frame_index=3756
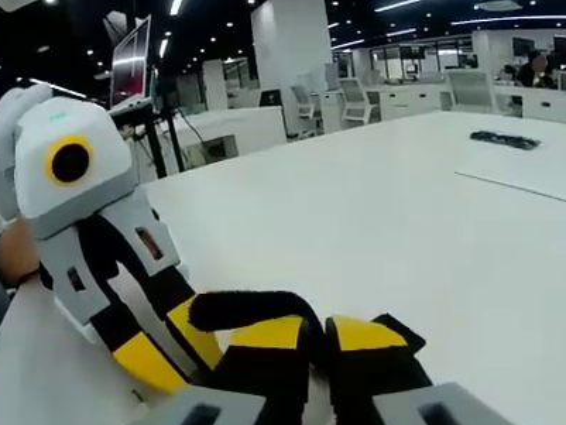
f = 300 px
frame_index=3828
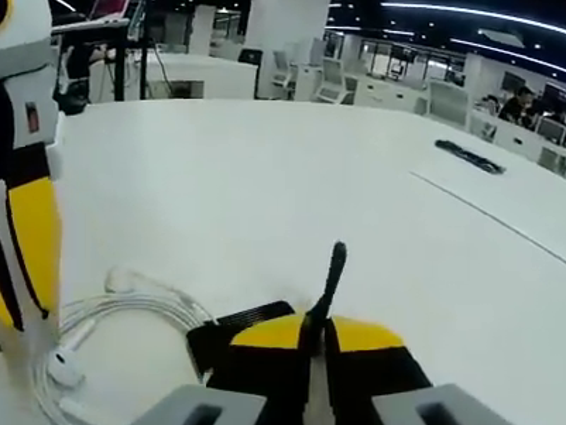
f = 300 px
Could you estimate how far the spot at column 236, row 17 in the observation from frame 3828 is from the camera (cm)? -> Looks like 513.2 cm.
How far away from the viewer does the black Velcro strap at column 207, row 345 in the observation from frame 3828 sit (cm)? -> 12.5 cm, roughly.
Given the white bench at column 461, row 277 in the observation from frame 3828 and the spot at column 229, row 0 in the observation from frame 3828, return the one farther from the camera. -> the spot at column 229, row 0 in the observation from frame 3828
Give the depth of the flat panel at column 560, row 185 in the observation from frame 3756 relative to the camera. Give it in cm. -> The camera is 26.8 cm from the flat panel at column 560, row 185 in the observation from frame 3756.
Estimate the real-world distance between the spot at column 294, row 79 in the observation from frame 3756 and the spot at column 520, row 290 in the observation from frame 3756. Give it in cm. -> Estimated: 528.2 cm.
